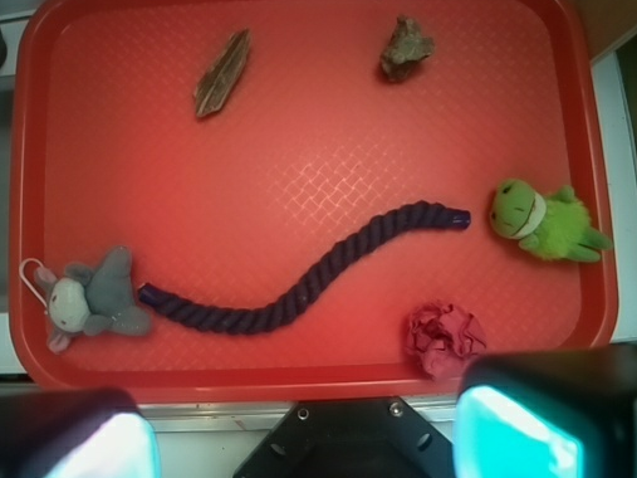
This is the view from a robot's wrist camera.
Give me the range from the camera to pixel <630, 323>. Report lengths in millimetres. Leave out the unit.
278
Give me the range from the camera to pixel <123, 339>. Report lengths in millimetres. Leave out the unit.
254
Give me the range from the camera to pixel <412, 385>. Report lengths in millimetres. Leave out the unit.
251
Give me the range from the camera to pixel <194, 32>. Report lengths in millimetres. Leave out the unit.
281
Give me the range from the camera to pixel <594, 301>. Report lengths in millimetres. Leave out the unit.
272
